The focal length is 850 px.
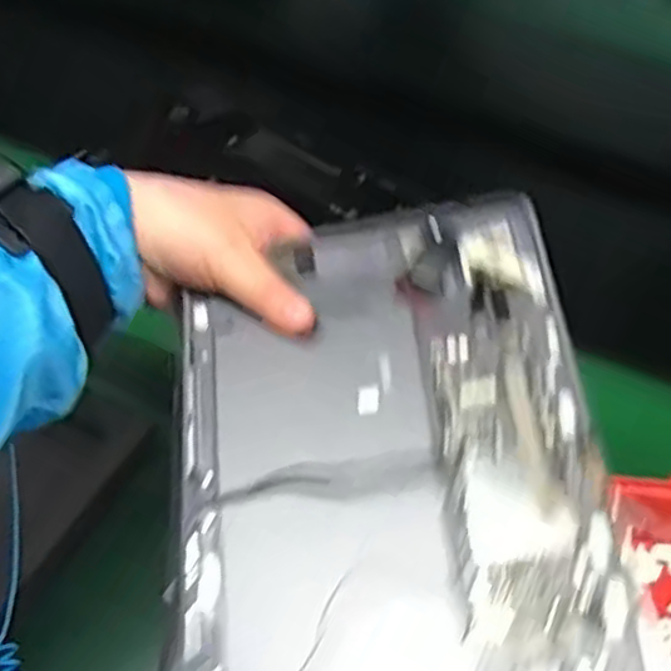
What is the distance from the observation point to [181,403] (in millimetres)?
368

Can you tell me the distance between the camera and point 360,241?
41.0cm

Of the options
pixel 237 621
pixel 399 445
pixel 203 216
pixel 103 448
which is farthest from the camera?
pixel 103 448

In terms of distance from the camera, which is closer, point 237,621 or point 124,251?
point 237,621

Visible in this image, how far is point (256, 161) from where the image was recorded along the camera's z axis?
25.55 inches

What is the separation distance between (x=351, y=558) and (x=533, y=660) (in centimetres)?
7.7

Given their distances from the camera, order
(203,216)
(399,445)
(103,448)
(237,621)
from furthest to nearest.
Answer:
(103,448) > (203,216) > (399,445) > (237,621)

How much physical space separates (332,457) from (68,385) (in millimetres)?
119

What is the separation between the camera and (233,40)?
1.21m

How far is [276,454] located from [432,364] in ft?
0.26

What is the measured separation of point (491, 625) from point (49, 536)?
243 mm

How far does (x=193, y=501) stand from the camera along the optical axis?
0.35 metres

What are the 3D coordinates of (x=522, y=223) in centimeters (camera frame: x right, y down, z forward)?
(8.6, -5.0, 39.5)

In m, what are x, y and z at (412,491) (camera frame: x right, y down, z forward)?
(0.031, 0.063, 0.338)

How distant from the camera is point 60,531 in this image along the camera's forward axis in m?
0.44

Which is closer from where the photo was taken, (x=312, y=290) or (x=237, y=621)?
(x=237, y=621)

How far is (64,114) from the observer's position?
0.65m

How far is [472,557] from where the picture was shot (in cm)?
31.9

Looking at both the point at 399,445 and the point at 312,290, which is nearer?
the point at 399,445

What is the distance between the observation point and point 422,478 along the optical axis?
0.34 m

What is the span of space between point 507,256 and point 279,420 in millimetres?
128

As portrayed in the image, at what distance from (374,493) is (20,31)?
57.2cm

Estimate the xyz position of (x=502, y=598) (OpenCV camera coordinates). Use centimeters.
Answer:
(6.2, 9.9, 30.9)
